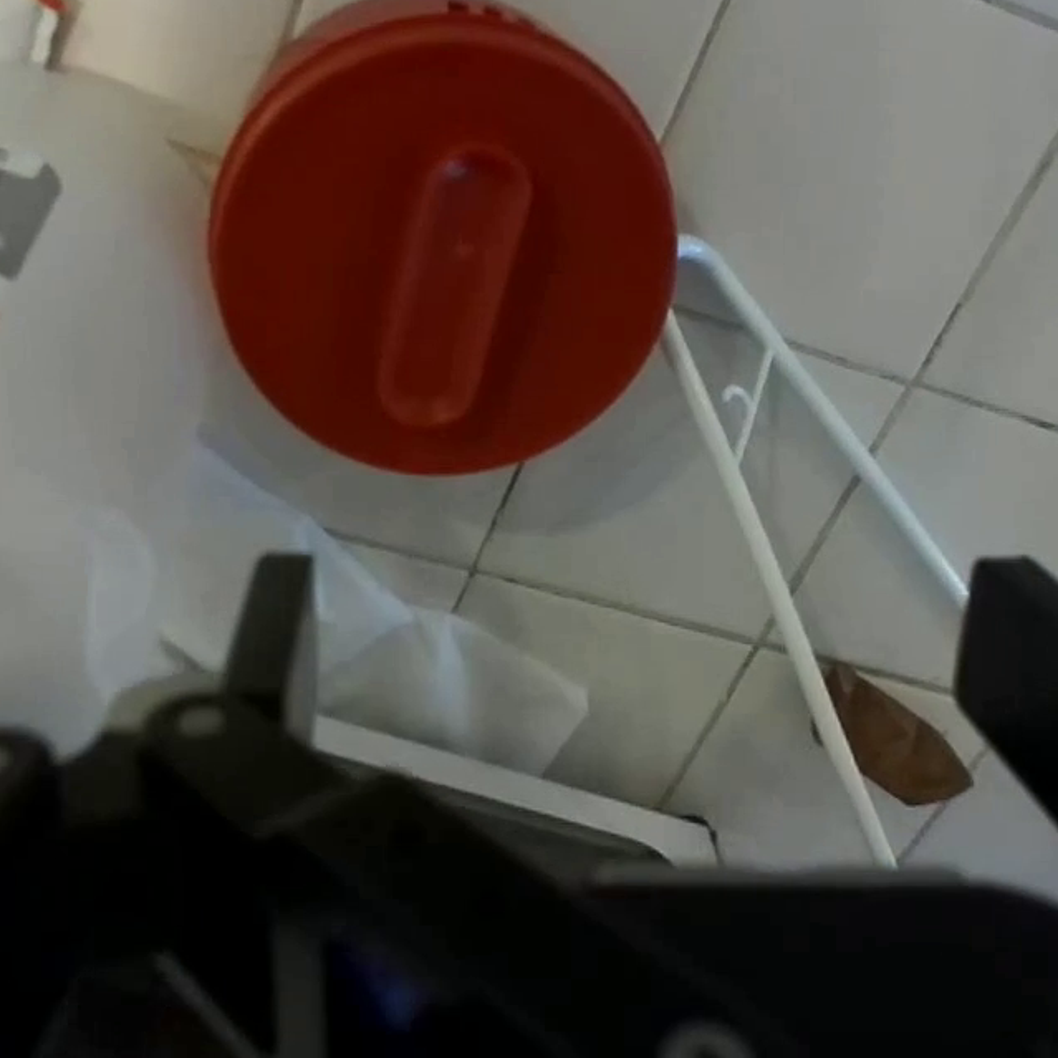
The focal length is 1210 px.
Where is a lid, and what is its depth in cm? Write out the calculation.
Position in the image: (446, 219)
Opposite edges: (219, 298), (670, 189)
Span in pixels = sqrt((670 - 219)^2 + (298 - 189)^2) = 464 px
Real span: about 11.4 cm
Distance = focal length * real span / span in pixels = 1210 * 11.4 / 464 = 29.7 cm
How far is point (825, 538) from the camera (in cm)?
42.5
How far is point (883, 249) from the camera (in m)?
0.37
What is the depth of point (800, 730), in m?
0.47
